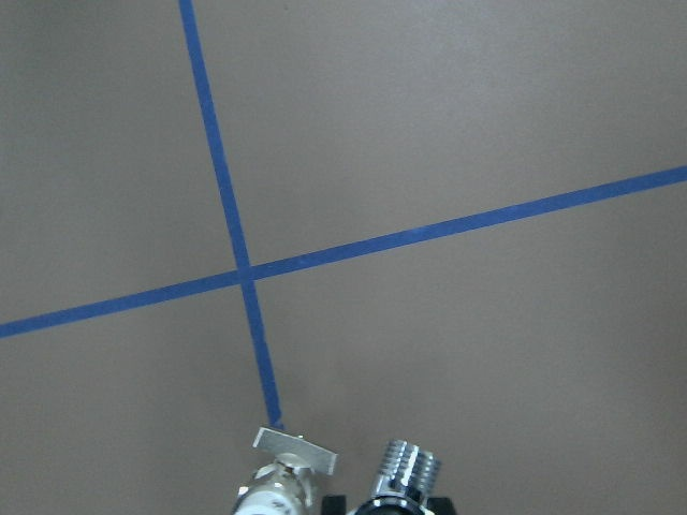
Using depth, how far is the spot at (368, 190) from the spot at (149, 130)?
A) 169 mm
B) 297 mm
A) 169 mm
Using depth, how far is the spot at (468, 399) from the spot at (16, 273)?
A) 338 mm
B) 739 mm
A) 338 mm
Using depth, how far is the spot at (543, 186) from the spot at (94, 306)?
A) 557 mm
B) 193 mm
C) 328 mm
C) 328 mm
Find the distance between the spot at (543, 186) and the camera.
A) 595 mm
B) 1855 mm
C) 1050 mm
D) 337 mm
D) 337 mm
